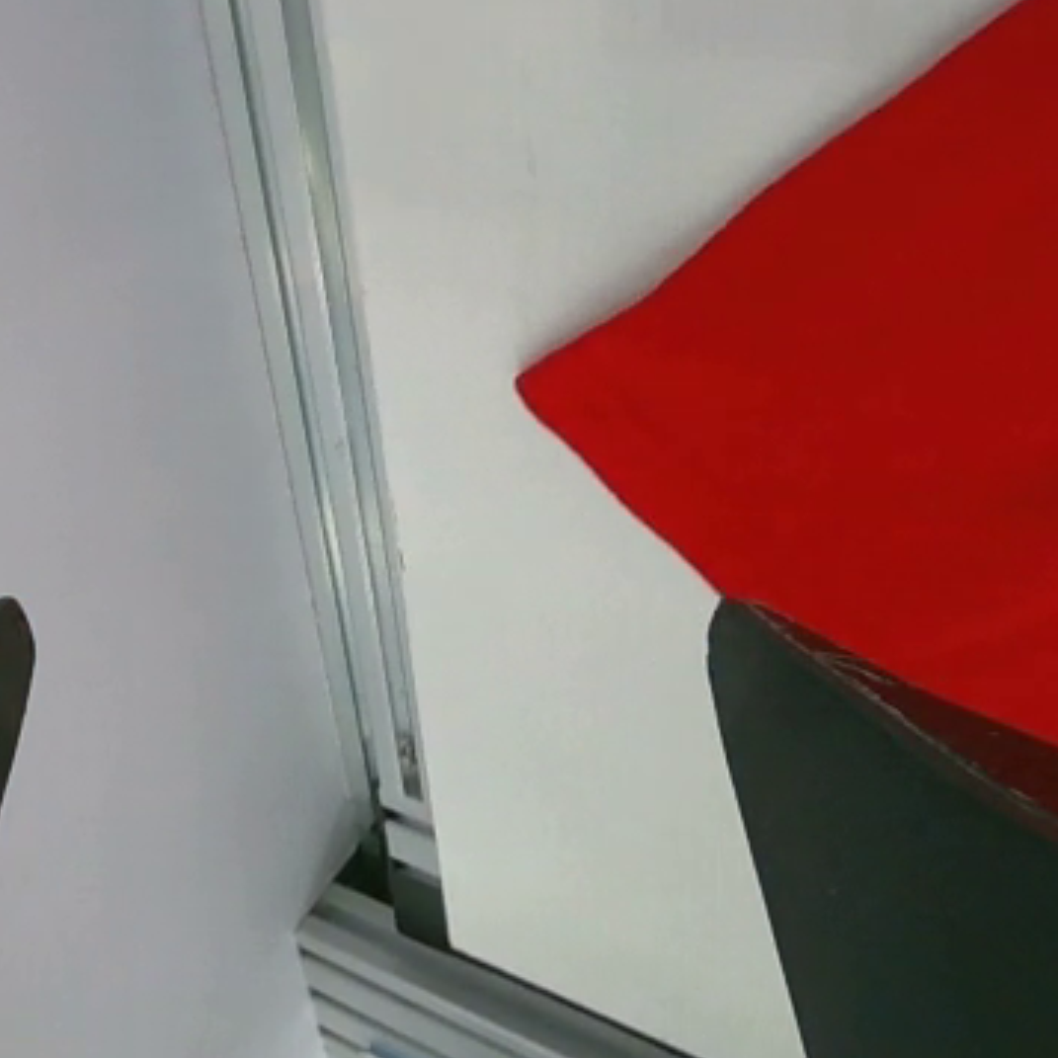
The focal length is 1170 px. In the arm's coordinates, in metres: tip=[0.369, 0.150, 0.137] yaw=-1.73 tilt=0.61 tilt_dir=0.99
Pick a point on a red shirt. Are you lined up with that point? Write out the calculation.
Red shirt: at (994, 410)
Where the gripper would land, going straight down: (701, 255)
Error right in the picture: about 0.059 m
Error up in the picture: about -0.016 m
Picture right, in the arm's axes = (cos(yaw), sin(yaw)) = (cos(-1.73), sin(-1.73)) = (-0.159, -0.987)
Picture up, in the arm's axes = (-sin(yaw), cos(yaw)) = (0.987, -0.159)
Move = error right * picture right + error up * picture up = 0.059 * (-0.159, -0.987) + (-0.016) * (0.987, -0.159) = (-0.025, -0.056) m
Target = tip + move = (0.369, 0.150) + (-0.025, -0.056) = (0.344, 0.094) m
Distance to move = sqrt((-0.025)^2 + (-0.056)^2) = 0.061 m
Lined up (within 0.02 m)? 0.061 >= 0.02, so no
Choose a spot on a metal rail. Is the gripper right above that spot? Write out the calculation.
Metal rail: at (315, 351)
Where the gripper would land, going straight down: (701, 255)
Error right in the picture: about -0.113 m
Error up in the picture: about -0.068 m
Picture right, in the arm's axes = (cos(yaw), sin(yaw)) = (cos(-1.73), sin(-1.73)) = (-0.159, -0.987)
Picture up, in the arm's axes = (-sin(yaw), cos(yaw)) = (0.987, -0.159)
Move = error right * picture right + error up * picture up = -0.113 * (-0.159, -0.987) + (-0.068) * (0.987, -0.159) = (-0.049, 0.122) m
Target = tip + move = (0.369, 0.150) + (-0.049, 0.122) = (0.320, 0.272) m
Distance to move = sqrt((-0.049)^2 + 0.122^2) = 0.131 m
Lined up (within 0.02 m)? 0.131 >= 0.02, so no
